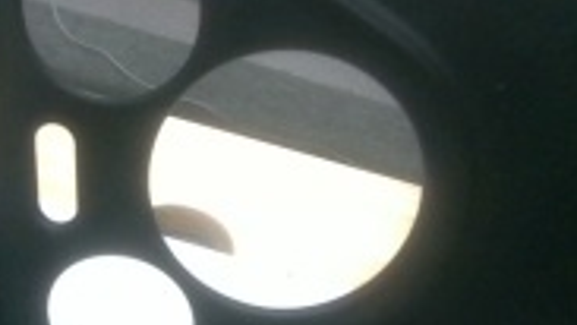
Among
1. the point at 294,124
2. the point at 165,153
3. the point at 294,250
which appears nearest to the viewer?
the point at 294,250

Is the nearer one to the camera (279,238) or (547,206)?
(547,206)

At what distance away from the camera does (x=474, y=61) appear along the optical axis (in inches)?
2.78

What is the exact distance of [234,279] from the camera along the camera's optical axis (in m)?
0.258

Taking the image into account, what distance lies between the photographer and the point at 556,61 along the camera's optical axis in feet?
0.236

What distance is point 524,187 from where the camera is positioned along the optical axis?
7.6 centimetres

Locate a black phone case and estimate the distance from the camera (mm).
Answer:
[345, 190], 322 mm

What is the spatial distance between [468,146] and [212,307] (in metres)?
0.033

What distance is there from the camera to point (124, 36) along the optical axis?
1.563 metres

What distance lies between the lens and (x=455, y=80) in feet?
0.232

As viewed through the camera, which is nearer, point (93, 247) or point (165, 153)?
point (93, 247)

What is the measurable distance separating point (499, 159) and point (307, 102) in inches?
59.68

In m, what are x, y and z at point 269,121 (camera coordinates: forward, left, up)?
(1.505, 0.045, 0.089)

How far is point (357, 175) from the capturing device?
0.334m

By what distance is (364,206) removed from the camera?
31.7 centimetres

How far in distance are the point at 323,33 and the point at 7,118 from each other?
34 millimetres

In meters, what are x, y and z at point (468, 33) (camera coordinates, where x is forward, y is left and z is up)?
(0.070, -0.017, 0.013)
